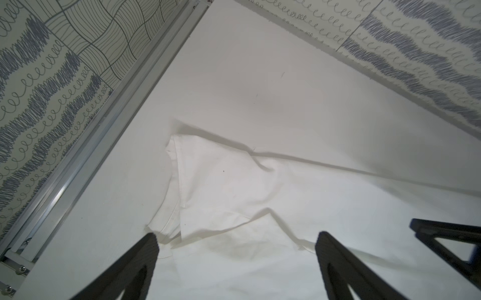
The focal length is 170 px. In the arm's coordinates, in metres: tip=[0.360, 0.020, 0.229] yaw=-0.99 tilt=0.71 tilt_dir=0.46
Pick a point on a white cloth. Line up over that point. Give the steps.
White cloth: pixel (231, 186)
Going straight down, the gripper lands at: (224, 205)
Error right in the picture ~ 0.011 m
Error up in the picture ~ 0.030 m
Picture right, in the arm's axes = (cos(yaw), sin(yaw)) = (cos(-0.99), sin(-0.99)) = (0.549, -0.836)
Picture up, in the arm's axes = (-sin(yaw), cos(yaw)) = (0.836, 0.549)
Move = error right * picture right + error up * picture up = 0.011 * (0.549, -0.836) + 0.030 * (0.836, 0.549) = (0.031, 0.007) m
New position = tip + move = (0.360, 0.020) + (0.031, 0.007) = (0.391, 0.027) m
Distance to move = sqrt(0.031**2 + 0.007**2) = 0.032 m
Already lined up (within 0.02 m)? 0.032 >= 0.02, so no
